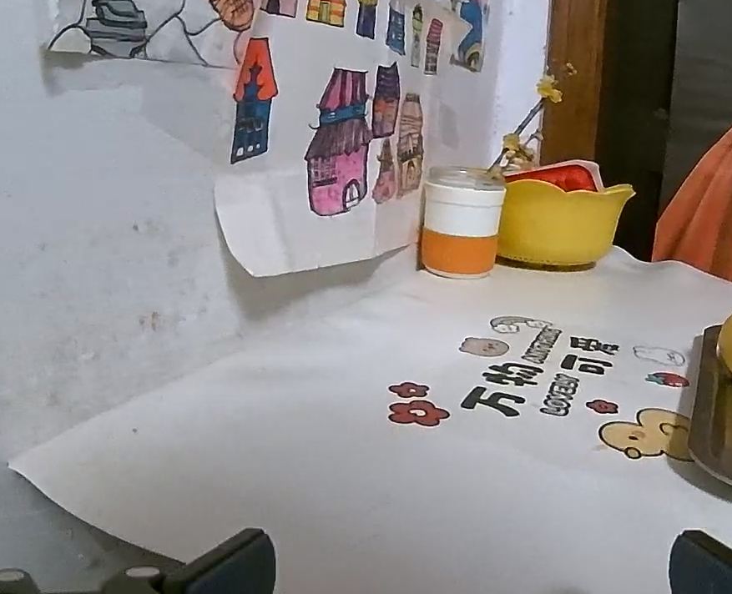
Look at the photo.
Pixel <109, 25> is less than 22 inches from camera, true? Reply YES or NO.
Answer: YES
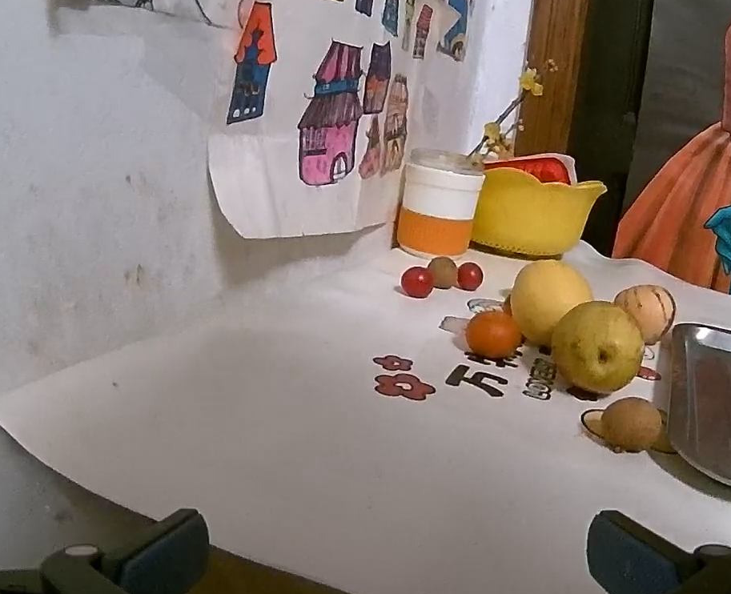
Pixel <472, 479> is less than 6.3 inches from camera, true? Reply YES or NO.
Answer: NO
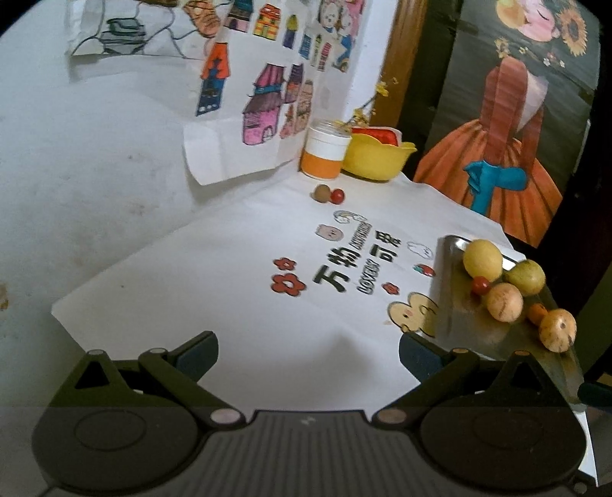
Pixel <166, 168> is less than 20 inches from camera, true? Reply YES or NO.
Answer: YES
